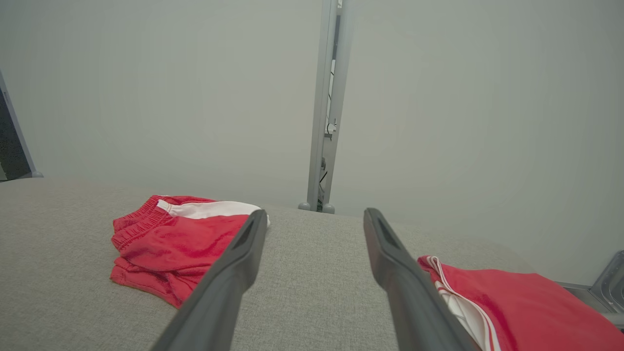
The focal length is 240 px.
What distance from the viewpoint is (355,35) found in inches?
22.82

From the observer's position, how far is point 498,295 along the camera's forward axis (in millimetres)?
253

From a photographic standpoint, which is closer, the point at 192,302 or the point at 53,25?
the point at 192,302

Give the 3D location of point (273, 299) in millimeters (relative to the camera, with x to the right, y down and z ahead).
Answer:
(-40, 109, 252)

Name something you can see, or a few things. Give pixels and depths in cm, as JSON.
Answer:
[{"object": "red cloth", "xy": [512, 302], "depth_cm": 24.3}, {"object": "garment", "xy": [170, 241], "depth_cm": 27.2}]

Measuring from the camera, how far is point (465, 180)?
2.151 ft

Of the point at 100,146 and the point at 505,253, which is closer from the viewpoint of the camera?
the point at 505,253

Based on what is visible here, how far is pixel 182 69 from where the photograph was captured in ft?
2.11

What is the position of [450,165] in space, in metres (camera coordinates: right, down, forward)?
(0.380, -0.082, 0.648)

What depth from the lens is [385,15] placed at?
55.3 centimetres

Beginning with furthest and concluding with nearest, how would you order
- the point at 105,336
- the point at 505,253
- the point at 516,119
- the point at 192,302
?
the point at 516,119, the point at 505,253, the point at 105,336, the point at 192,302

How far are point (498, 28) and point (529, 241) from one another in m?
0.58

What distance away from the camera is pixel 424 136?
2.077ft

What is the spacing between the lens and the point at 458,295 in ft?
0.81

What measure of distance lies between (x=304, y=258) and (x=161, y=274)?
165 mm

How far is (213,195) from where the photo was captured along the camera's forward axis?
762mm

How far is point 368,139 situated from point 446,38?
28.8 cm

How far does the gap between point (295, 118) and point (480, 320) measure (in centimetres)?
58.3
